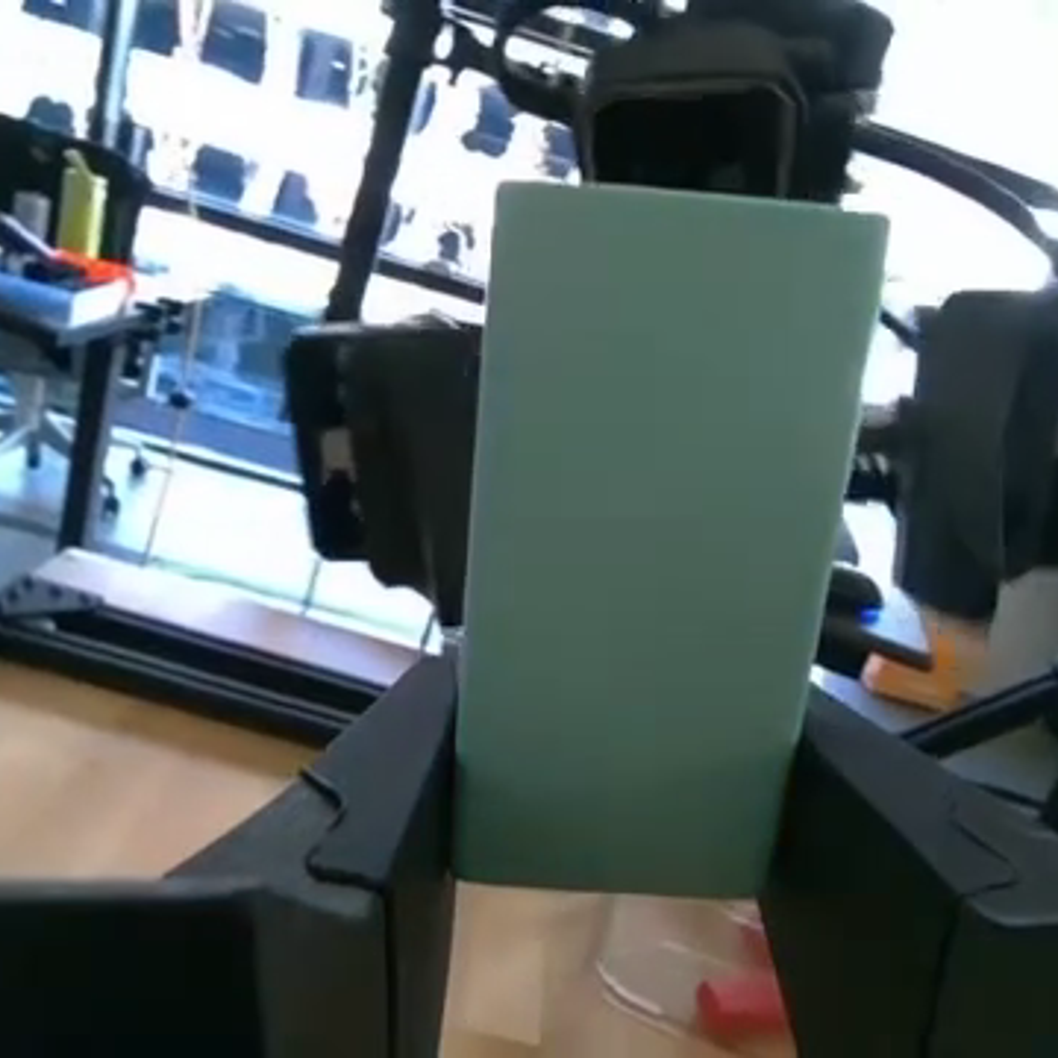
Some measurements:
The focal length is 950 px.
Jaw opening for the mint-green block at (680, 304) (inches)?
approximately 1.2 in
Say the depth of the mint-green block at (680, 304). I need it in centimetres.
approximately 7.4 cm
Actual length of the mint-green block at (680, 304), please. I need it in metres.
approximately 0.062 m
